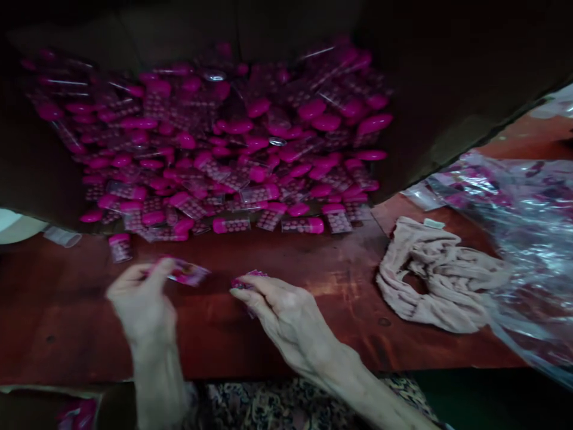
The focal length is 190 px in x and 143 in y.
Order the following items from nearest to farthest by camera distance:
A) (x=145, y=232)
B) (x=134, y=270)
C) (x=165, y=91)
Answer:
(x=134, y=270), (x=165, y=91), (x=145, y=232)

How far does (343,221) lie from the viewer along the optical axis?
0.370 metres

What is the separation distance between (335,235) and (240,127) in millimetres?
294

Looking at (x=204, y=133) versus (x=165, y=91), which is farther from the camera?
(x=204, y=133)

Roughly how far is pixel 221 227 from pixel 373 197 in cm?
27.2

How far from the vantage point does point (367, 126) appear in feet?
1.020

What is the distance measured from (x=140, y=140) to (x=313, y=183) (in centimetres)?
31.9

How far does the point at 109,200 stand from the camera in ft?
0.889

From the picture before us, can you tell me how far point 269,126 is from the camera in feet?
0.955

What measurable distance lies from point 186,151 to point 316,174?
0.245 meters

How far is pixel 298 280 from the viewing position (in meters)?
0.314

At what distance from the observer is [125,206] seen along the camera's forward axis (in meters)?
0.281

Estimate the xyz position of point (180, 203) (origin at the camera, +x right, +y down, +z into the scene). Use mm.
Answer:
(-181, -27, 291)

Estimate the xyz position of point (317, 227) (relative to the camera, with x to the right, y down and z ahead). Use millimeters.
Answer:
(48, 29, 354)

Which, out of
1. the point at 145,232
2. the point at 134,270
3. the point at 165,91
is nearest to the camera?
the point at 134,270

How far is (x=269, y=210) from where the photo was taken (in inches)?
13.76

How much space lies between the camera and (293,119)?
324mm

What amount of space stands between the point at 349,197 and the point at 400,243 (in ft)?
0.398

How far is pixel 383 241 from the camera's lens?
0.378 m

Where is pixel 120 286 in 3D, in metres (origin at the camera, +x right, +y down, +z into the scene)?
(-0.174, 0.104, 0.161)

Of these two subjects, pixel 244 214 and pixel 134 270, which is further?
pixel 244 214

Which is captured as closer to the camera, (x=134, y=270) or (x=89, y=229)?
(x=134, y=270)

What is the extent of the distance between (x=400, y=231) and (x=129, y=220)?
1.533 ft
